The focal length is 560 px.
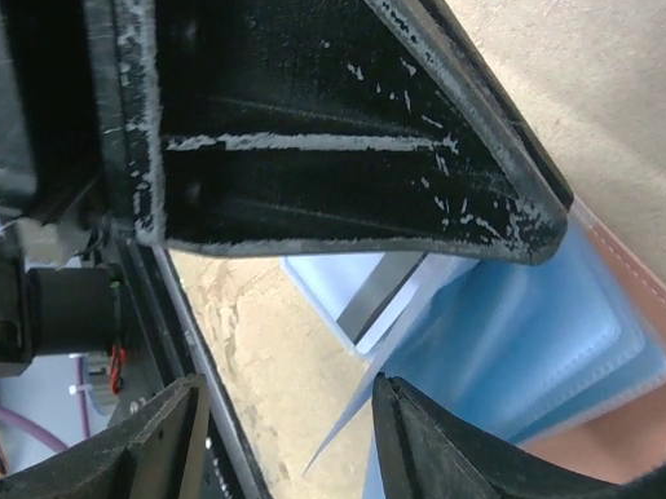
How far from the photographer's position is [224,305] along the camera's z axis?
31.8 centimetres

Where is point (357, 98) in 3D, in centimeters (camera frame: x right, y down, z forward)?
(0.4, -2.6, 9.9)

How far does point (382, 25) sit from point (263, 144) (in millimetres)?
27

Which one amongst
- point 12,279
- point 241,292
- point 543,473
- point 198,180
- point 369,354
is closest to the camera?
point 543,473

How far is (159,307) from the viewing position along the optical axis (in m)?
0.370

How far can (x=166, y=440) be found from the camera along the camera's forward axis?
9.5 cm

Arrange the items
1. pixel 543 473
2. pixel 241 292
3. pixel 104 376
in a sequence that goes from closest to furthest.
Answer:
pixel 543 473
pixel 241 292
pixel 104 376

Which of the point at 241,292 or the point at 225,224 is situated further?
the point at 241,292

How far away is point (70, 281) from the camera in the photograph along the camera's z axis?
1.249ft

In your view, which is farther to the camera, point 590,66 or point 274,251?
point 590,66

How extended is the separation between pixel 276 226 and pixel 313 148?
0.019 metres

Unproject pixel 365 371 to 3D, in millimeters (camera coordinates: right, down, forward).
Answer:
(13, 50, 230)

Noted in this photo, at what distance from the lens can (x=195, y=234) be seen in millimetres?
105

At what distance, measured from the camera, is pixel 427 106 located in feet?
0.323

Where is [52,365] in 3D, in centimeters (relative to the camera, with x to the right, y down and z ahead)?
(-27.8, 11.4, 53.4)

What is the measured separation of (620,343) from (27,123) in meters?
0.117

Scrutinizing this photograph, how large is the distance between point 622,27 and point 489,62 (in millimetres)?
42

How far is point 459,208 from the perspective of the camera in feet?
0.361

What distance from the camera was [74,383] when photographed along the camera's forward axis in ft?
1.623

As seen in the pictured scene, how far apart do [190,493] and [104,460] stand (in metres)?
0.039

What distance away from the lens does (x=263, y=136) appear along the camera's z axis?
0.095 meters

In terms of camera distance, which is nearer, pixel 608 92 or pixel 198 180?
pixel 198 180

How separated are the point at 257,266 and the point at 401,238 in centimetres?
18.8
